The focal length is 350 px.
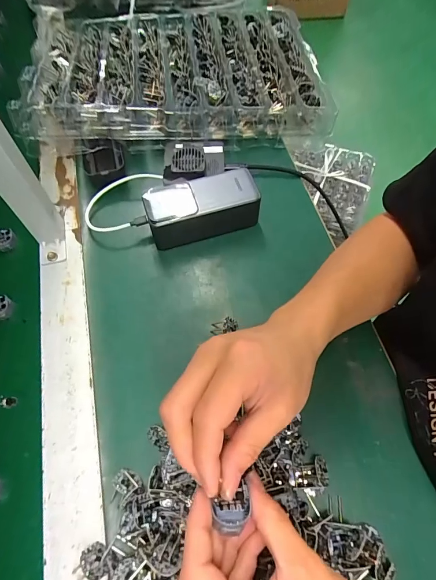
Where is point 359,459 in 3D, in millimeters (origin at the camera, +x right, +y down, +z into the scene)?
(128, 153, 317)

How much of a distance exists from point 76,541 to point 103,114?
1.468ft

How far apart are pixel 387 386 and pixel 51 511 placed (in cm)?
32.5

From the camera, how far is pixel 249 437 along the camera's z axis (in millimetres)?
210

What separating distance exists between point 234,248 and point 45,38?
1.412ft

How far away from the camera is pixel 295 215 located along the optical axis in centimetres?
44.9

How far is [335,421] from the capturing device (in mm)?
330

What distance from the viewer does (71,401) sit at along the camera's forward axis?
339 millimetres

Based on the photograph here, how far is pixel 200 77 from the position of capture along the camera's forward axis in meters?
0.46

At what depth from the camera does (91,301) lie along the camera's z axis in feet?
1.27

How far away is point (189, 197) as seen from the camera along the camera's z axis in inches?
15.88

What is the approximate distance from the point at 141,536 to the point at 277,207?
0.37 m

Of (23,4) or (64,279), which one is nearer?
(64,279)

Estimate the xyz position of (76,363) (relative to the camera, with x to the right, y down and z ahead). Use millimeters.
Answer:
(-144, 75, 355)

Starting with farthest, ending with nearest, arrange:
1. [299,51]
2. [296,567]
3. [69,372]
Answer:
[299,51] → [69,372] → [296,567]

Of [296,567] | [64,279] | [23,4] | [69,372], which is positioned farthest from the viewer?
[23,4]

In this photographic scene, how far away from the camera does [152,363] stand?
0.36m

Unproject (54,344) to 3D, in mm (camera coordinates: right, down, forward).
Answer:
(-170, 57, 364)

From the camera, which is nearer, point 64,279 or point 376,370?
point 376,370

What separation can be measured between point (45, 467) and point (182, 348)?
0.16 meters

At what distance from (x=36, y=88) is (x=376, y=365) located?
0.51m

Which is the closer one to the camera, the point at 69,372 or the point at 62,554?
the point at 62,554

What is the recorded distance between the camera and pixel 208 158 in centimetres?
43.3
